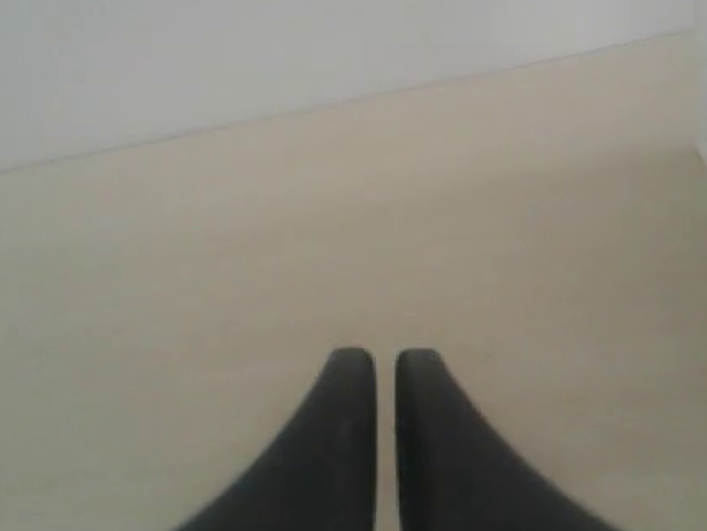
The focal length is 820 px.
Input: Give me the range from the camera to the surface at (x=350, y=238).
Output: approx. 50.2 cm
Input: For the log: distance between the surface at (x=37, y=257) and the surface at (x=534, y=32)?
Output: approx. 40.7 cm
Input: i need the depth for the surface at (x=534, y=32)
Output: approx. 63.6 cm
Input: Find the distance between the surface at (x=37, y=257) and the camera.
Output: approx. 58.1 cm
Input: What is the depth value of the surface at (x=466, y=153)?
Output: approx. 55.5 cm
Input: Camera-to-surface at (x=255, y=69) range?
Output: approx. 65.6 cm
